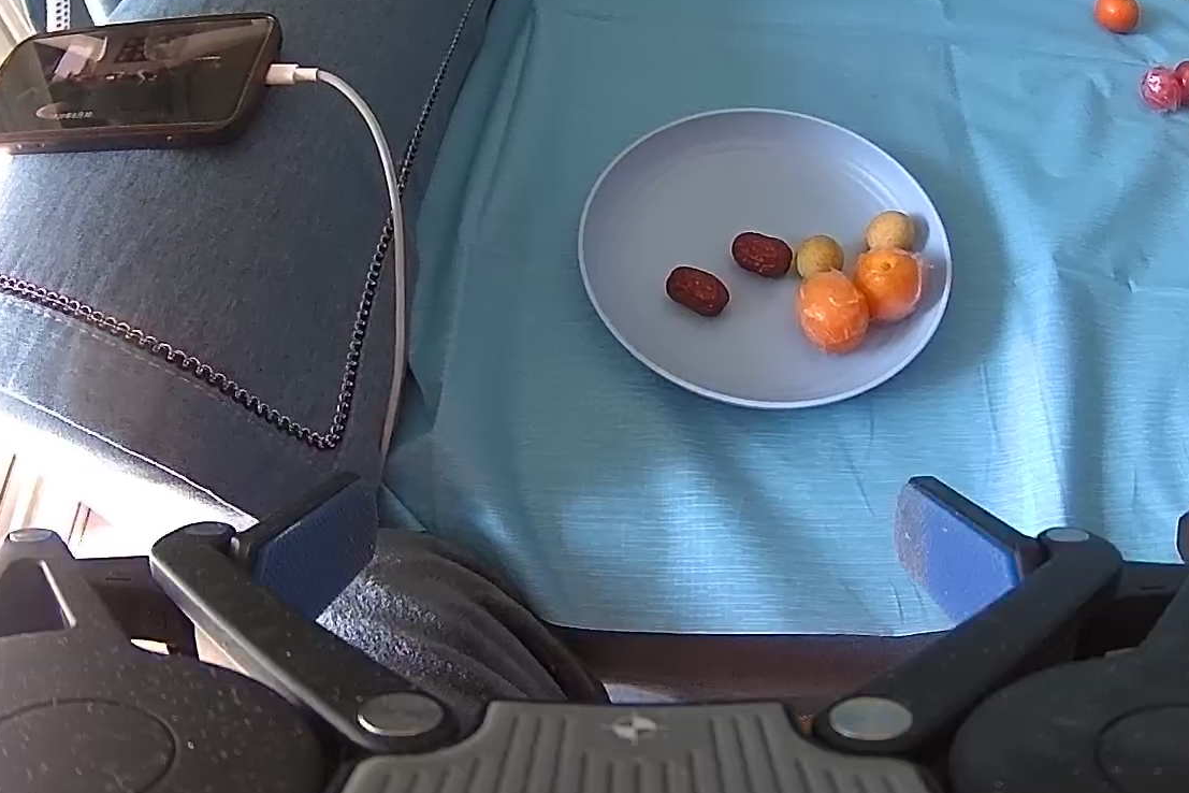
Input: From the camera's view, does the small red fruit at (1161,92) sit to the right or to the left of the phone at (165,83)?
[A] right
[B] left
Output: [A]
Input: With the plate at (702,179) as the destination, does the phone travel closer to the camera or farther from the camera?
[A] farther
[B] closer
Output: [A]
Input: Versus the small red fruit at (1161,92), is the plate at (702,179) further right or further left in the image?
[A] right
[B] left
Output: [B]
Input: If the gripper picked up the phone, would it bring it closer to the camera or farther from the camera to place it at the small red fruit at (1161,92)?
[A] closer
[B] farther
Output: [B]
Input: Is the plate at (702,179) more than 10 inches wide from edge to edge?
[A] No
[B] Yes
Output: [A]
